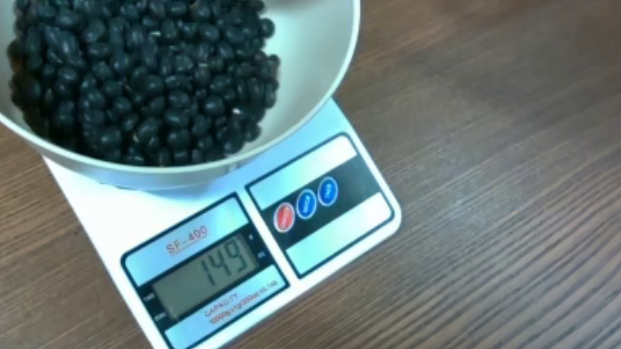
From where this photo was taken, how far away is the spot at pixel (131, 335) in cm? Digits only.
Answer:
24.9
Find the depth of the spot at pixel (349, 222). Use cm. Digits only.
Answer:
28.8
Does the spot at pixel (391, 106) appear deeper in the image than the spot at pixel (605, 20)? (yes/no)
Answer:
No.
